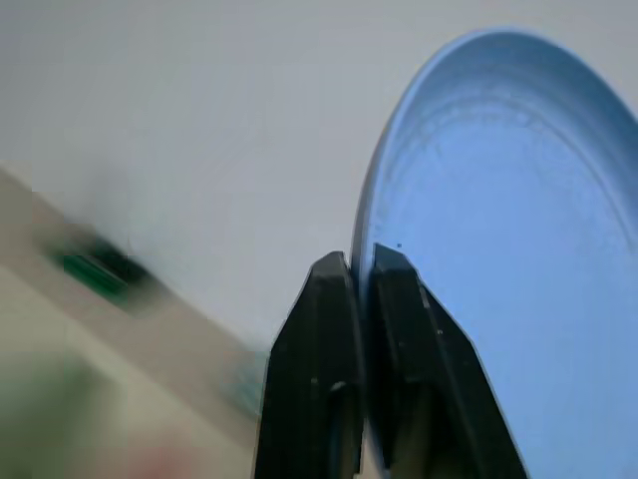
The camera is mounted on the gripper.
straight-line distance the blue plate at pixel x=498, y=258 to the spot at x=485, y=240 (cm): 0.8
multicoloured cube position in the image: not in frame
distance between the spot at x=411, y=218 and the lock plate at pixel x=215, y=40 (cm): not in frame
